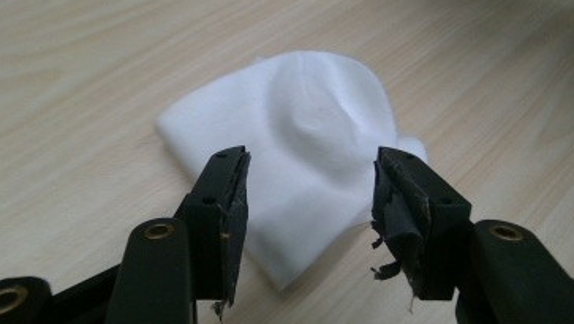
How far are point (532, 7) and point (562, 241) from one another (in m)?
0.155

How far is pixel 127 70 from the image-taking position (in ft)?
0.542

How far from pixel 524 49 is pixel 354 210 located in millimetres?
154

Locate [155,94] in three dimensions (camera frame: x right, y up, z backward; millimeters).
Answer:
(-62, 32, -161)

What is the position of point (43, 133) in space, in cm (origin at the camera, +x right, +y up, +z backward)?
(-10.5, 1.2, -14.6)

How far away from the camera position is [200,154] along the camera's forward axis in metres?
0.132

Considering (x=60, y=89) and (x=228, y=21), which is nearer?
(x=60, y=89)

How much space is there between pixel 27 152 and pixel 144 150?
0.048 m

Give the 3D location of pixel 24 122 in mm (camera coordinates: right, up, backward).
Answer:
(-115, 17, -147)

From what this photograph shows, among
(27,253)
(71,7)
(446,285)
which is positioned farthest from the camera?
(71,7)

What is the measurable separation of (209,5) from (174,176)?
4.14 inches

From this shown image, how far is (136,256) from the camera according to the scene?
0.062m

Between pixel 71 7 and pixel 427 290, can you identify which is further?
pixel 71 7

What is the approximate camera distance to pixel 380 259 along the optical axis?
0.136 m

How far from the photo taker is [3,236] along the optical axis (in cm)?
12.6

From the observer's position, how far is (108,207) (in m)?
0.134

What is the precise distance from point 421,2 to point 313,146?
139 mm

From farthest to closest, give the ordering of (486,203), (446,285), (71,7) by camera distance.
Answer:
(71,7) → (486,203) → (446,285)

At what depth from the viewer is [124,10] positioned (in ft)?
0.600

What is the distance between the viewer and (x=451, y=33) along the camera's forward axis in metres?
0.199

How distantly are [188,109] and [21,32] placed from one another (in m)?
0.110

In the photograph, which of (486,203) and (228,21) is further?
(228,21)

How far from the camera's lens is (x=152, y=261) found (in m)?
0.061
